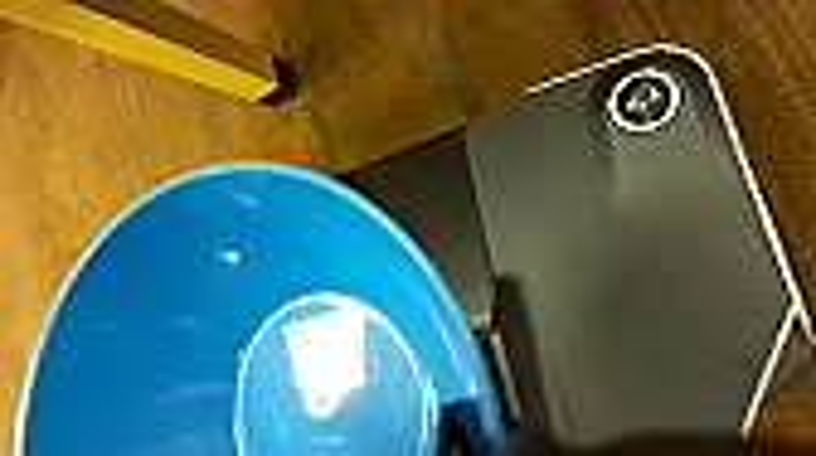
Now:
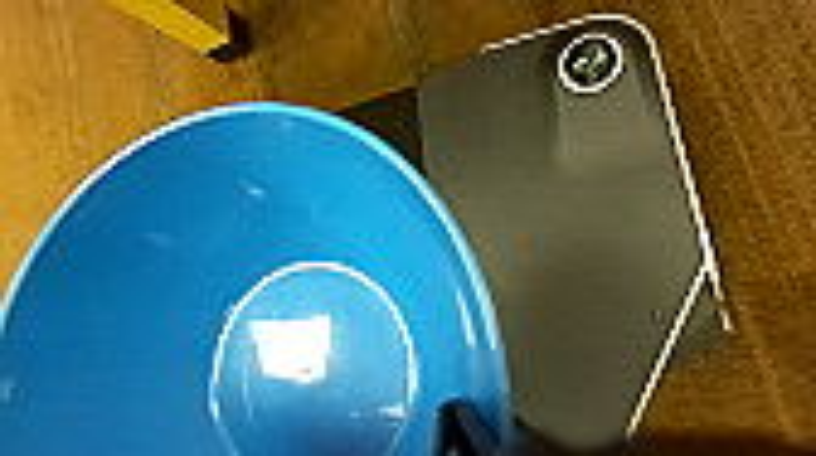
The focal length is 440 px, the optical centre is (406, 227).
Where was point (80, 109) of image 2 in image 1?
[150, 160]
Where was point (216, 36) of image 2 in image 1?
[262, 84]
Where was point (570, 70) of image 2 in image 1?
[623, 109]
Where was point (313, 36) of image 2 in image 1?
[355, 71]
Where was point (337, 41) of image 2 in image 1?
[378, 74]
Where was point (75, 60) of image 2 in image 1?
[142, 116]
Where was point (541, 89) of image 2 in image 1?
[594, 129]
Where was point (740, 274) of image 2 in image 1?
out of view
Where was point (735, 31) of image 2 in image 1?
[804, 20]
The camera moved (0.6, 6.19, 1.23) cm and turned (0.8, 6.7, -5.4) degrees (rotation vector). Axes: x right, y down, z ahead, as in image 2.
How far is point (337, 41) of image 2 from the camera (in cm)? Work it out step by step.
Match in image 1: (378, 74)
Lens distortion: small
Corrected for the turn = (378, 74) rotated by (-0.8, -6.7, 5.4) degrees = (341, 75)
Parallax in y = 75 - 41 = 34 px
Pixels from centre = 75 - 227 = -152 px
Depth = (focal length * move down - pixels from centre * move ahead) / parallax = (440 * 6.19 - (-152) * 1.23) / 34 = (2723.6 - (-186.96)) / 34 = 2910.56 / 34 = 85.6 cm
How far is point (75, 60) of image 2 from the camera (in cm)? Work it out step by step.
Match in image 1: (142, 116)
Lens distortion: small
Corrected for the turn = (142, 116) rotated by (-0.8, -6.7, 5.4) degrees = (80, 85)
Parallax in y = 85 - 60 = 25 px
Pixels from centre = 85 - 227 = -142 px
Depth = (focal length * move down - pixels from centre * move ahead) / parallax = (440 * 6.19 - (-142) * 1.23) / 25 = (2723.6 - (-174.66)) / 25 = 2898.26 / 25 = 115.9 cm
